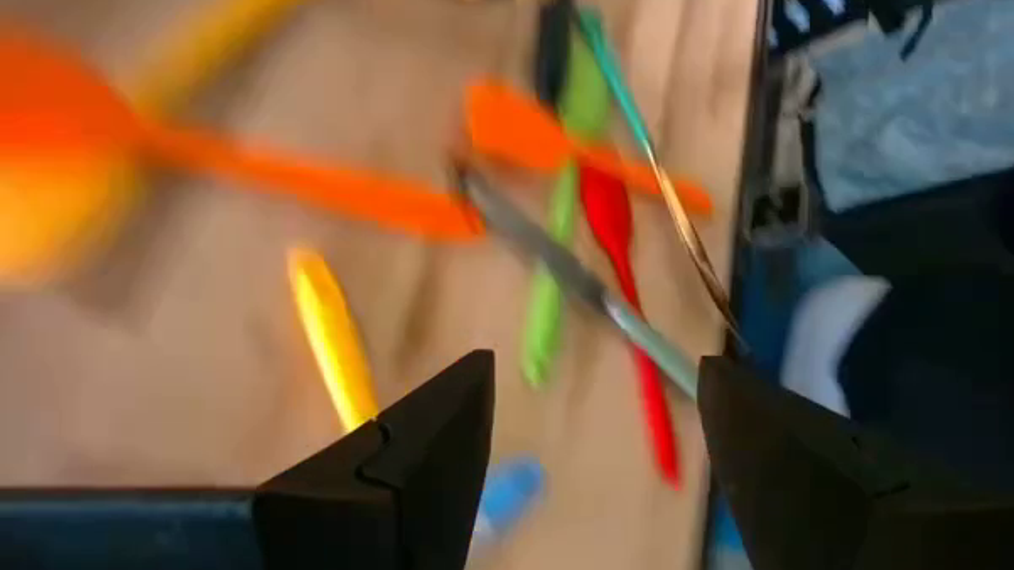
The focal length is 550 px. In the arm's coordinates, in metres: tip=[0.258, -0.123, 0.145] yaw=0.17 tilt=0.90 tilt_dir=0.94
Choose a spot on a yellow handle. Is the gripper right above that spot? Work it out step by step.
Yellow handle: pixel (331, 331)
Where the gripper would land: (336, 396)
Error right in the image ≈ -0.004 m
Error up in the image ≈ 0.024 m
Image right, in the arm's axes = (cos(yaw), sin(yaw)) = (cos(0.17), sin(0.17)) = (0.986, 0.169)
Image up, in the arm's axes = (-sin(yaw), cos(yaw)) = (-0.169, 0.986)
Move = error right * image right + error up * image up = -0.004 * (0.986, 0.169) + 0.024 * (-0.169, 0.986) = (-0.008, 0.023) m
Target = tip + move = (0.258, -0.123) + (-0.008, 0.023) = (0.250, -0.100) m
Length of the move = sqrt((-0.008)^2 + 0.023^2) = 0.024 m
Lined up (within 0.02 m)? 0.024 >= 0.02, so no
